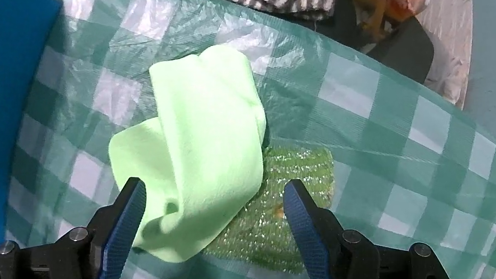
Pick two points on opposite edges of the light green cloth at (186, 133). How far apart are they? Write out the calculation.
True size ≈ 10.4 cm
Edges: (166, 62), (215, 236)
Size in the image = √((215 − 166)² + (236 − 62)²) = 181 px
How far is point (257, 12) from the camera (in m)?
0.156
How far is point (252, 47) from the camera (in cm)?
15.4
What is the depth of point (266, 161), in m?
0.138
